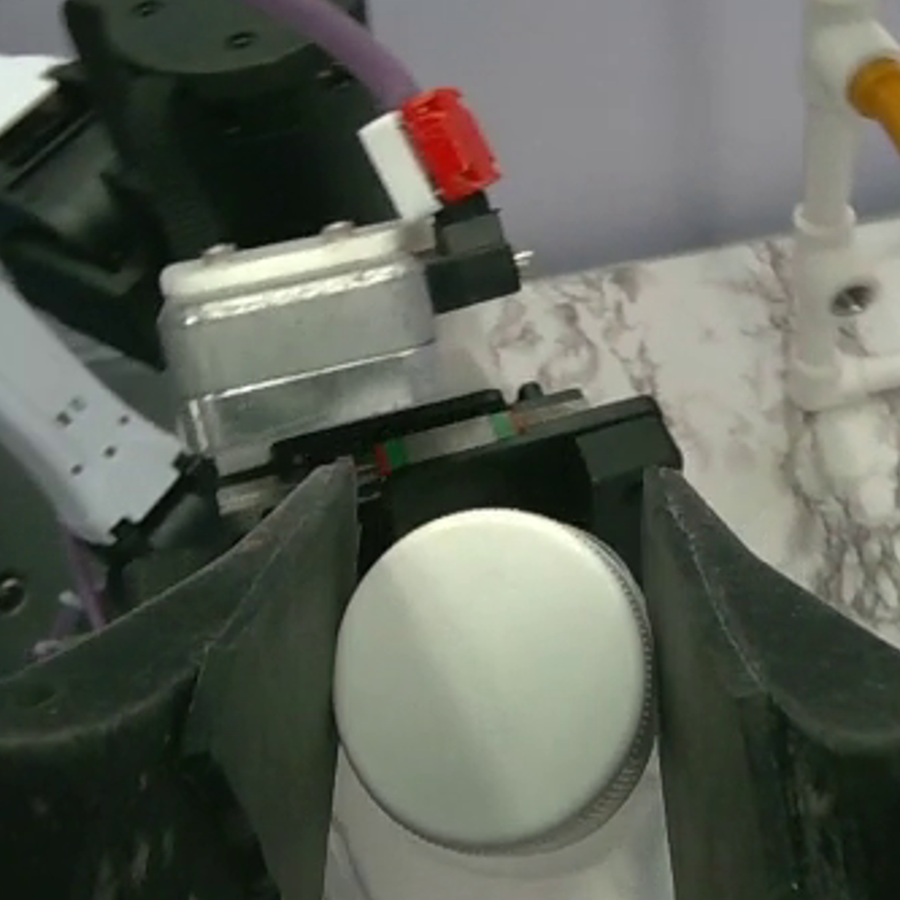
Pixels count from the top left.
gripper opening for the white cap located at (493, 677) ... 1.4 in
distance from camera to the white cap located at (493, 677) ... 4.7 in
